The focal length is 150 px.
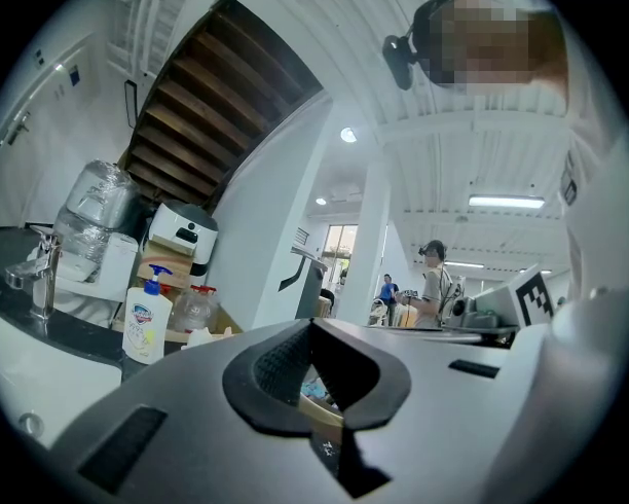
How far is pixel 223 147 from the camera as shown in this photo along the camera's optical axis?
1.338 meters

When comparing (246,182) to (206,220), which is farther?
(246,182)

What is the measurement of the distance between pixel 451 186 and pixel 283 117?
7.826ft

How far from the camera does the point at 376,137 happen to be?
1.274 m

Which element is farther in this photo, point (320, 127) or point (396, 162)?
point (396, 162)

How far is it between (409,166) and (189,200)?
2923mm

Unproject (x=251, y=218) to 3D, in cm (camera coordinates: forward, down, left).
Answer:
(105.4, -24.1, 45.6)

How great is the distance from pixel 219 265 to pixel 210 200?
1.177 m

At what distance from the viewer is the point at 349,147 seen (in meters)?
3.053

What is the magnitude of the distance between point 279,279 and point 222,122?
1.579 meters

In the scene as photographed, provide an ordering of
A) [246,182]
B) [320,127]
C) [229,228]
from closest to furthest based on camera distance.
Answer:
1. [320,127]
2. [229,228]
3. [246,182]

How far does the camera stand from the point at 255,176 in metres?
1.353

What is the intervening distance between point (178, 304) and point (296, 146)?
1363 millimetres

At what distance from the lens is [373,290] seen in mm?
1295

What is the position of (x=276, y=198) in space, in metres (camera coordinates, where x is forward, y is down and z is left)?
(0.935, -0.343, 0.238)

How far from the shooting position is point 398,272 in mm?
5007

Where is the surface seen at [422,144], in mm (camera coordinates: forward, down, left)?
(1358, -1236, -1261)

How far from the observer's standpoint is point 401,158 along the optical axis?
167.2 cm

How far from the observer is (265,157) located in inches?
55.19

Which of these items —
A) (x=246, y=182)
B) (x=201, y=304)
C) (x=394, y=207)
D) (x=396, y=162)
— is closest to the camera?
(x=201, y=304)

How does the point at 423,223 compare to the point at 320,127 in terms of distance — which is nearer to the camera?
the point at 320,127

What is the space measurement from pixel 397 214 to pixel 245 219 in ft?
9.111

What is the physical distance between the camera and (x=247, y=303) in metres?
0.753
